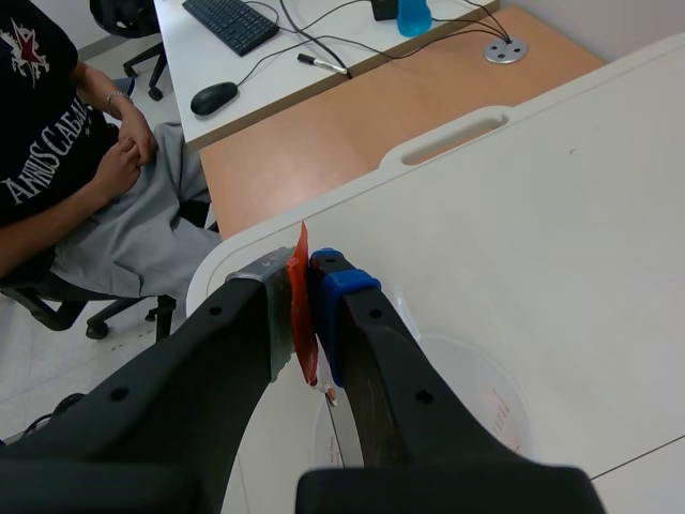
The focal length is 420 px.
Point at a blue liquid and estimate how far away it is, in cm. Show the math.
Position in the image: (414, 20)
Edge pixels: (397, 18), (430, 18)
Apparent size = 430 − 397 = 33 px
Actual size ≈ 6.6 cm
Depth = focal length × actual size / apparent size = 420 × 6.6 / 33 = 84.0 cm
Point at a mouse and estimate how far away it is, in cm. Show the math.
Position in the image: (217, 95)
Edge pixels: (192, 111), (233, 84)
Apparent size = √((233 − 192)² + (111 − 84)²) = 49 px
Actual size ≈ 10.2 cm
Depth = focal length × actual size / apparent size = 420 × 10.2 / 49 = 87.4 cm
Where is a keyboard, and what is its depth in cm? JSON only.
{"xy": [231, 20], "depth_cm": 102.7}
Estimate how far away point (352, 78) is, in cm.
82.5
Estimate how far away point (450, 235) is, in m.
0.329
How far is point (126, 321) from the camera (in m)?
1.476
